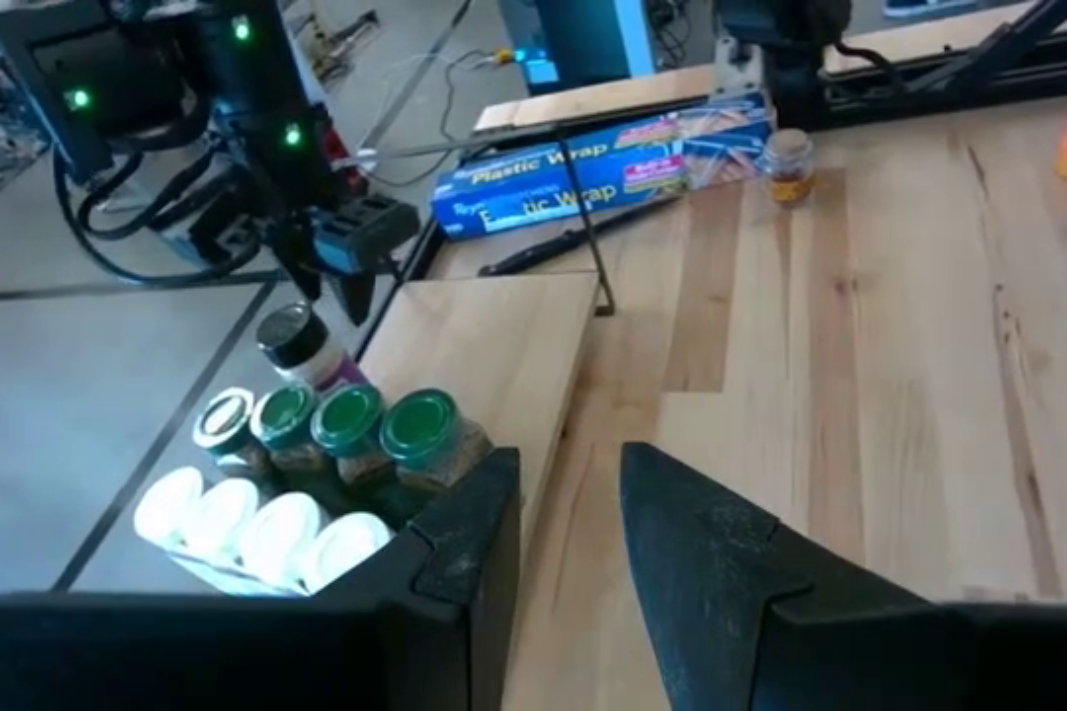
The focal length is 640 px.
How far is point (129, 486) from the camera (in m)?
1.914
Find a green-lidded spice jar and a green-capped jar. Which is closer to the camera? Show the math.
Green-lidded spice jar: pixel (437, 445), depth ≈ 32.4 cm
Green-capped jar: pixel (285, 407), depth ≈ 38.0 cm
Comparison: 32.4 < 38.0
Closer: green-lidded spice jar
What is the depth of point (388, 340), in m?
0.567
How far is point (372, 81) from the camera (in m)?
3.458
